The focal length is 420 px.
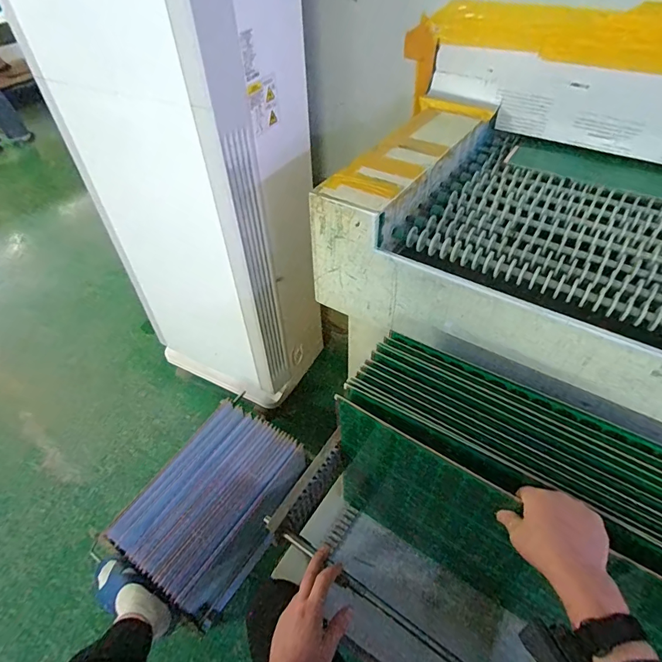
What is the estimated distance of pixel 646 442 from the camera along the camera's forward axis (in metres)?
0.64

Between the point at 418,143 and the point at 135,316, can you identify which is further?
the point at 135,316

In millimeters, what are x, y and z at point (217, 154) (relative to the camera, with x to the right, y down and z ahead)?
(-267, -417, 1001)

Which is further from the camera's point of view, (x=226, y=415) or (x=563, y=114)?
(x=226, y=415)

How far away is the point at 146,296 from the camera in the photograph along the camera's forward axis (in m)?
1.83

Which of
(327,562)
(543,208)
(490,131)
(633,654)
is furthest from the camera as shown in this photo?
(490,131)

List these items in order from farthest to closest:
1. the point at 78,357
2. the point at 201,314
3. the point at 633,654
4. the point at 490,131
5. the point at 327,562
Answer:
1. the point at 78,357
2. the point at 201,314
3. the point at 490,131
4. the point at 327,562
5. the point at 633,654

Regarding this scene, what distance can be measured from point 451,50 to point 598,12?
0.33 metres

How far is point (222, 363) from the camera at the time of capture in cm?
179.6

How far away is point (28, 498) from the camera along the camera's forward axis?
1558 millimetres

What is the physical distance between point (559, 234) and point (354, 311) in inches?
17.23

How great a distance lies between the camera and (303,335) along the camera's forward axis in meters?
1.73

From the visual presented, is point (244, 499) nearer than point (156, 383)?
Yes

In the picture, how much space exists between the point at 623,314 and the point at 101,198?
162.2 cm

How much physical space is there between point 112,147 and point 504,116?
1.23m

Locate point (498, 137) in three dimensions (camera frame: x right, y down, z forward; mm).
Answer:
(466, -538, 1180)

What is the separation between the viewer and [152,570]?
1070mm

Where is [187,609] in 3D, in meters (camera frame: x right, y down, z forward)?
(-0.359, 0.694, 1.058)

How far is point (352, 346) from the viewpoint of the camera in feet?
3.29

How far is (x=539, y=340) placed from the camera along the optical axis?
0.69 m

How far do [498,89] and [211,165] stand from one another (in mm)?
755

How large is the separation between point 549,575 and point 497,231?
605 mm

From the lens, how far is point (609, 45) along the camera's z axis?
0.94 meters
